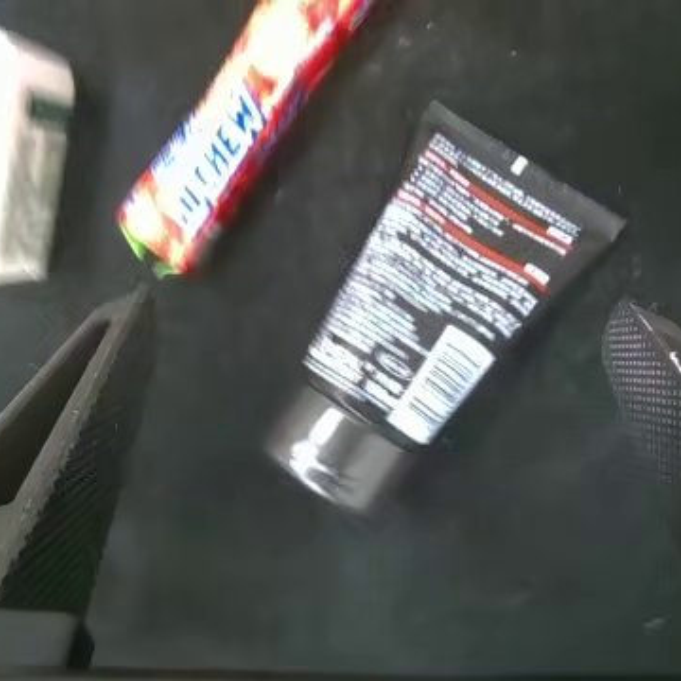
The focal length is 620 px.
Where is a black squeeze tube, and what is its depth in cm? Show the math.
Location: (487, 237)
Edge pixels: (320, 494), (529, 161)
Apparent size = sqrt((529 - 320)^2 + (494 - 161)^2) = 393 px
Actual size ≈ 12.9 cm
Distance from the camera = focal length * actual size / apparent size = 620 * 12.9 / 393 = 20.4 cm
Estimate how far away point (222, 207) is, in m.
0.21
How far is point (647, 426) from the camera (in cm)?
11.1
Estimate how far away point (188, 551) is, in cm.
25.5
